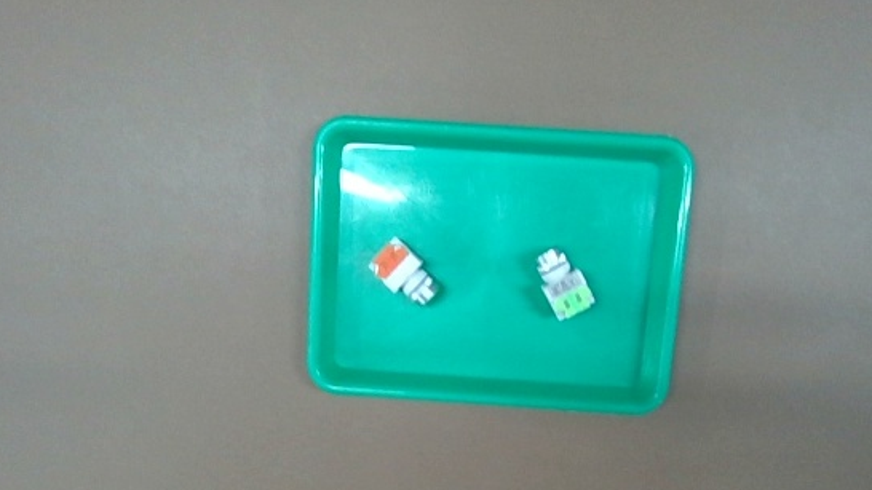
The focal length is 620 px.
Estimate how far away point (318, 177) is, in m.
0.553
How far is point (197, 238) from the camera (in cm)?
58.3
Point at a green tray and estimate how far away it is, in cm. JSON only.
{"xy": [478, 198], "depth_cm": 57.5}
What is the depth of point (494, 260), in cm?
58.4
